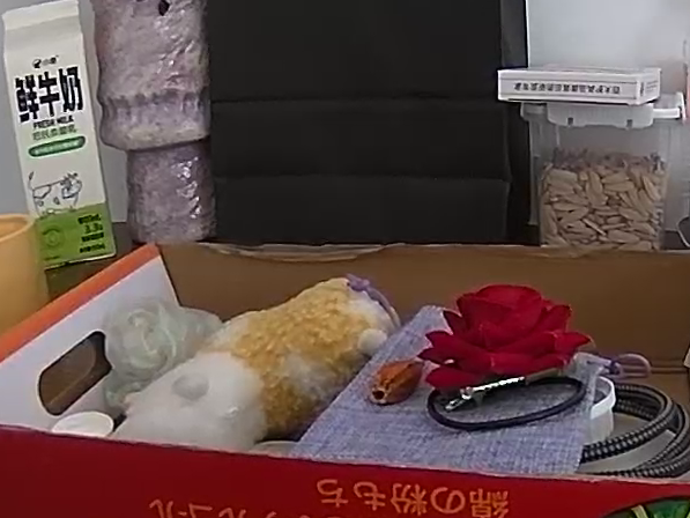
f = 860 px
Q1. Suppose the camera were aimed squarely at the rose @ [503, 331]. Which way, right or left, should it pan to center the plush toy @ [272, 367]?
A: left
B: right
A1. A

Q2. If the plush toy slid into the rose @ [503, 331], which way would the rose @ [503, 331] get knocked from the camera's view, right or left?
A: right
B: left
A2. A

